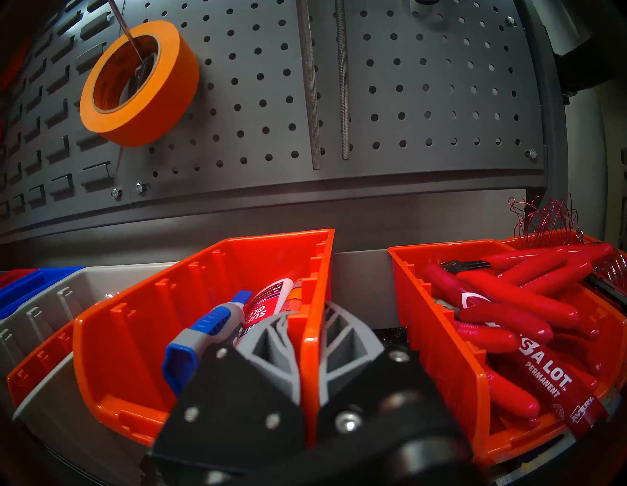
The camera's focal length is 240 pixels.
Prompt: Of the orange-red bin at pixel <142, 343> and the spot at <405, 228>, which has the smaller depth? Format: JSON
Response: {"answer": "orange-red bin at pixel <142, 343>"}

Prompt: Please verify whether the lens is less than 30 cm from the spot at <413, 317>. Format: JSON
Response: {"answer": true}

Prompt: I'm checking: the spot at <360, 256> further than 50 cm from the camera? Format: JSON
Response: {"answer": false}

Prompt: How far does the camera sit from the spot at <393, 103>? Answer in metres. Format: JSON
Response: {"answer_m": 0.207}

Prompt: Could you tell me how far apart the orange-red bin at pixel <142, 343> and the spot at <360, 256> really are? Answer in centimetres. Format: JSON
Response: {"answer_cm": 17.1}

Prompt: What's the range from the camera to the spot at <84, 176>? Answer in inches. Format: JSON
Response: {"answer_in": 9.4}

